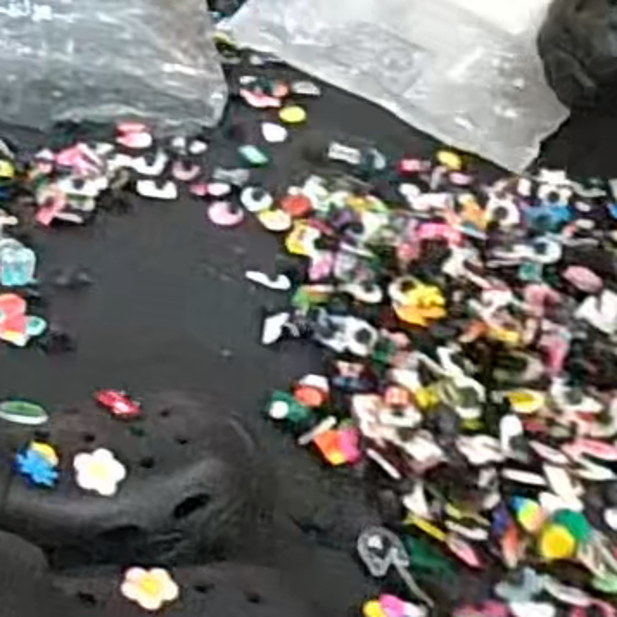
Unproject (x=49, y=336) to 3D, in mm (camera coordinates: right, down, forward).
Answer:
(-176, 19, 711)

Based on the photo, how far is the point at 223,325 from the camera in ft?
2.40

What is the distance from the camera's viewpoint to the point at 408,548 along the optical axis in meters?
0.60

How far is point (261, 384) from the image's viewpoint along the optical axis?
695mm

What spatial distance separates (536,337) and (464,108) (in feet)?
0.90

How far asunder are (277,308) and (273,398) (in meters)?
0.09

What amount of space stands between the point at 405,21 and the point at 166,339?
40.6 cm

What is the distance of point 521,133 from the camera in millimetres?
916

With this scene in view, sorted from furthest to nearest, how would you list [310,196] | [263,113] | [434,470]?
1. [263,113]
2. [310,196]
3. [434,470]

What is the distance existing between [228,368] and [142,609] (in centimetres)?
25.7

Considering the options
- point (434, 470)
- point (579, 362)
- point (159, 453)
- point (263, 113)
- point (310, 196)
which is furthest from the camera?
point (263, 113)

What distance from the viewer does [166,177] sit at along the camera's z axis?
875mm

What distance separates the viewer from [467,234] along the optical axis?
76.7cm

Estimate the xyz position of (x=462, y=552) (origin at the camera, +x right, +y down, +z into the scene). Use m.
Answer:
(0.083, 0.132, 0.592)

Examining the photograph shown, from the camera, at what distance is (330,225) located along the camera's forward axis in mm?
816

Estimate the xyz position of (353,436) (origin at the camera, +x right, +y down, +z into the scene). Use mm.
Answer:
(27, 77, 649)

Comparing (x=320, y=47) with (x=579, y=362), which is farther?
(x=320, y=47)

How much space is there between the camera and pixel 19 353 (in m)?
0.70

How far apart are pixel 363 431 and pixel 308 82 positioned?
17.67 inches

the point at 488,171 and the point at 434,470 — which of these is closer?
the point at 434,470

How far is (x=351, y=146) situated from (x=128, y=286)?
0.854ft

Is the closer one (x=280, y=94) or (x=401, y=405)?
(x=401, y=405)

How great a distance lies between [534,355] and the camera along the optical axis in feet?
2.32
